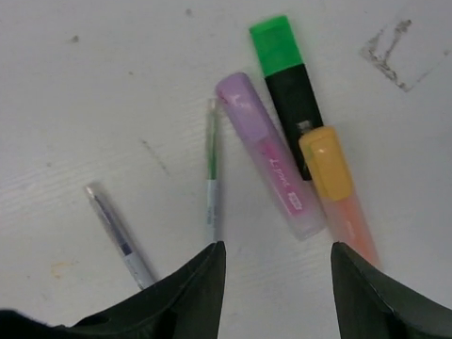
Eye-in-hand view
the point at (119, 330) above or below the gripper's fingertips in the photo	below
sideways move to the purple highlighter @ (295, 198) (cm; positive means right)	1.1
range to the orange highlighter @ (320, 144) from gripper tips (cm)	9.2
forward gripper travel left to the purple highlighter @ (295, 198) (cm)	7.1
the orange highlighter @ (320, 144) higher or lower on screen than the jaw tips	higher
